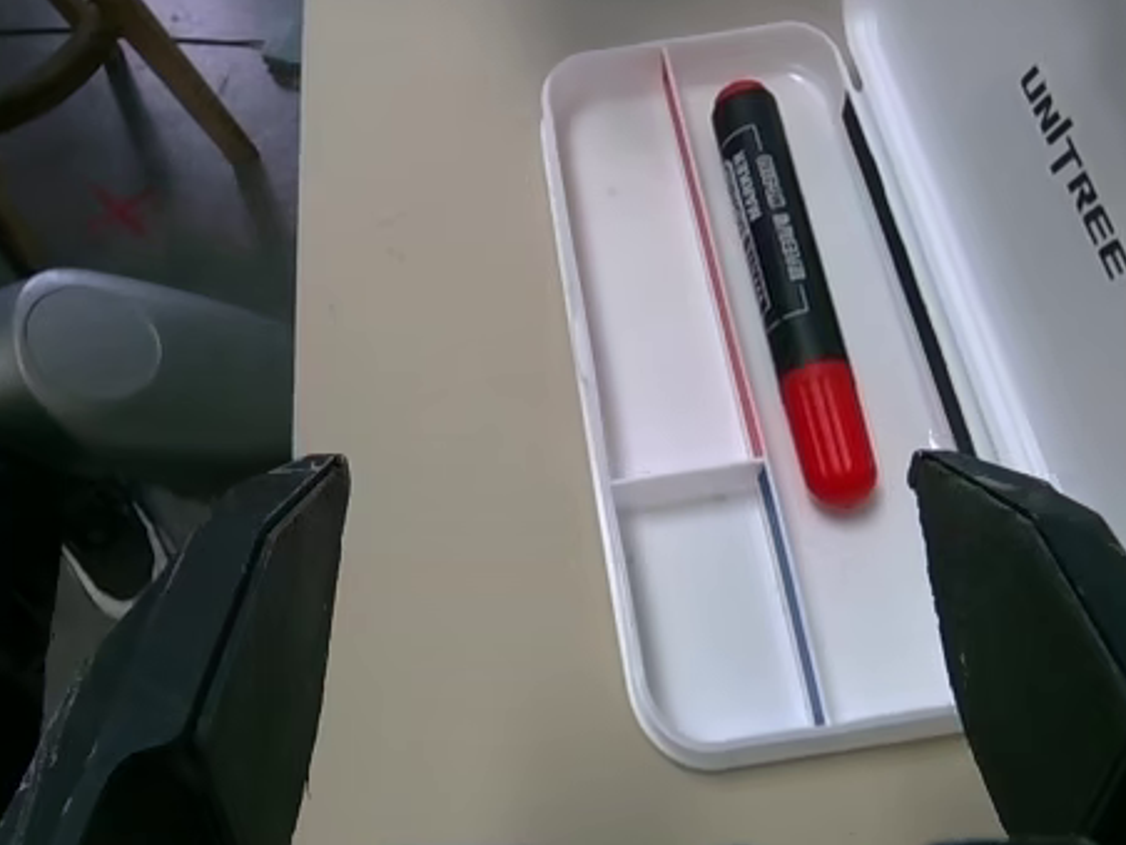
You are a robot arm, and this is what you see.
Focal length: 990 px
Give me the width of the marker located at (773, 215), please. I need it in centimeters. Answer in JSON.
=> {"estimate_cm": 1.6}
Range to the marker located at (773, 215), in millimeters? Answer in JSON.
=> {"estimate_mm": 248}
